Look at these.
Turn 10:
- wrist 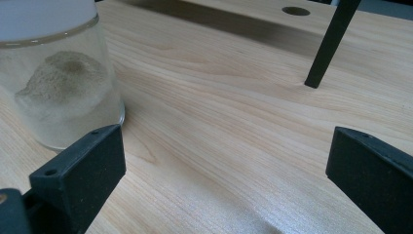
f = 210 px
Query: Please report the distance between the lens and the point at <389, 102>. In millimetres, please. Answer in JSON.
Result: {"result_mm": 176}
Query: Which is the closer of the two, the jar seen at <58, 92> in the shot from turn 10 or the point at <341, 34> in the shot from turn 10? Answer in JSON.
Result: {"result": "jar seen at <58, 92> in the shot from turn 10"}
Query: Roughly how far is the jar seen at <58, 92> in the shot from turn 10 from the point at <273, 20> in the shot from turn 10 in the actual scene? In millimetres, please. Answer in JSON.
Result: {"result_mm": 287}
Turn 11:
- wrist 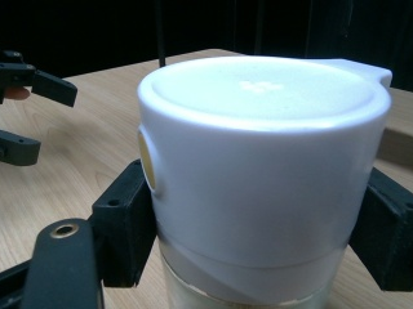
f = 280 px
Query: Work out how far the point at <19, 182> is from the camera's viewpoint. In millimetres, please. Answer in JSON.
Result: {"result_mm": 235}
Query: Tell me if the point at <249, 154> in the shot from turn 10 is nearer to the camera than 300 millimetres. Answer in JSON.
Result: {"result": true}
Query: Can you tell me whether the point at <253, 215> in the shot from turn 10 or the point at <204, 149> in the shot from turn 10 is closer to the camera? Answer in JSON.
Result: {"result": "point at <253, 215> in the shot from turn 10"}
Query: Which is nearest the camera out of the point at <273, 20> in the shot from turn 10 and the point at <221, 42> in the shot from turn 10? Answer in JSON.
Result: {"result": "point at <221, 42> in the shot from turn 10"}
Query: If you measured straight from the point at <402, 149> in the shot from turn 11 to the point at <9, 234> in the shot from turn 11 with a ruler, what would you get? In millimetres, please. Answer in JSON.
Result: {"result_mm": 336}
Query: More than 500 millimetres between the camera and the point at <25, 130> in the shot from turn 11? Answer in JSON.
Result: {"result": false}
